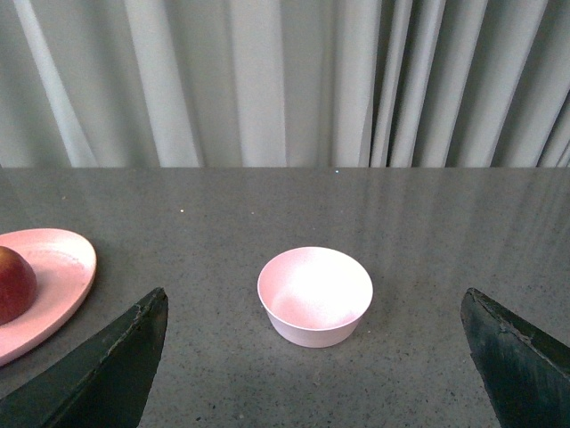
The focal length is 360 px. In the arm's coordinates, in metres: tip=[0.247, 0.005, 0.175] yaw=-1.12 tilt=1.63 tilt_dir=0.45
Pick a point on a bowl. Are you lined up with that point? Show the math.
Bowl: pixel (314, 297)
Going straight down, the gripper lands: below the image
Gap right in the image ≈ 0.020 m
Gap up in the image ≈ 0.260 m
Image right, in the arm's axes = (cos(yaw), sin(yaw)) = (cos(-1.12), sin(-1.12)) = (0.436, -0.900)
Image up, in the arm's axes = (-sin(yaw), cos(yaw)) = (0.900, 0.436)
Move = gap right * image right + gap up * image up = 0.020 * (0.436, -0.900) + 0.260 * (0.900, 0.436) = (0.243, 0.095) m
New position = tip + move = (0.247, 0.005) + (0.243, 0.095) = (0.490, 0.100) m
Length of the move = sqrt(0.243^2 + 0.095^2) = 0.261 m
Lined up (within 0.02 m)? 0.261 >= 0.02, so no
